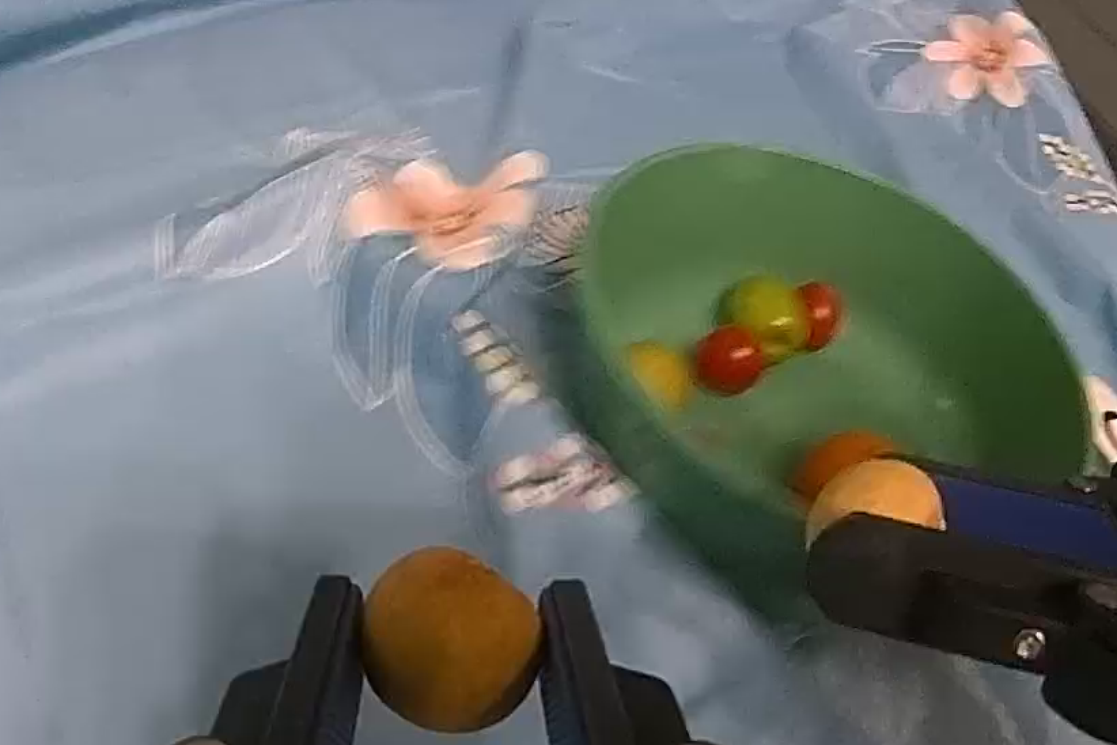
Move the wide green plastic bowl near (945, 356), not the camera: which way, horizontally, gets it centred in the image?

left

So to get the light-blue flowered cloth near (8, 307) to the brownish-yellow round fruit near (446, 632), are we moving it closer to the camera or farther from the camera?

closer

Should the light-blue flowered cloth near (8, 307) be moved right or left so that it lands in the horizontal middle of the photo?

right

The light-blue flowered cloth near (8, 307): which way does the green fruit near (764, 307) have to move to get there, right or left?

left

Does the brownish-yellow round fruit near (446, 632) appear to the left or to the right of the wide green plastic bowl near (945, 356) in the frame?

left

